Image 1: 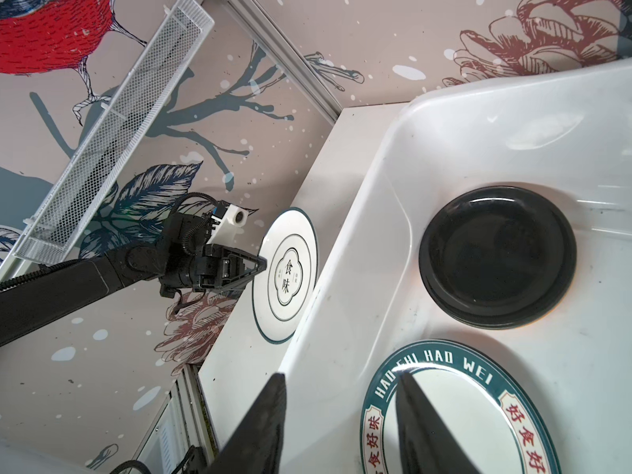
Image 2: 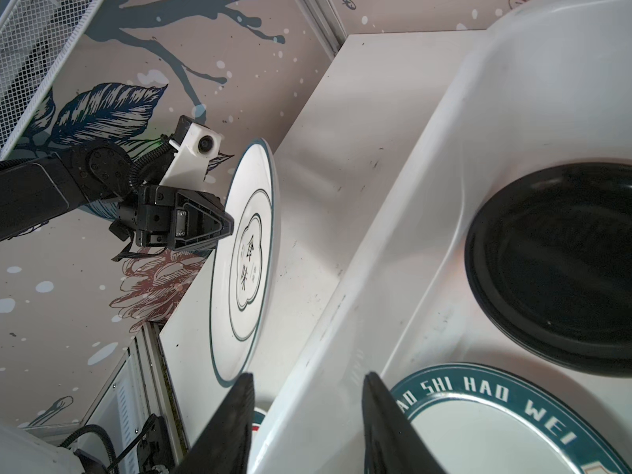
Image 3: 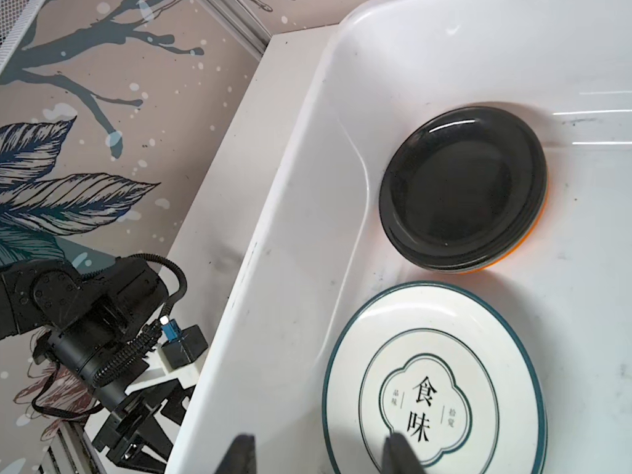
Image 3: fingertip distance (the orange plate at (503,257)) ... 11.3 inches
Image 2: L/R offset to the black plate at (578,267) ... Right 8.3 inches
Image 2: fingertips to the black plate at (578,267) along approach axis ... 4.3 inches
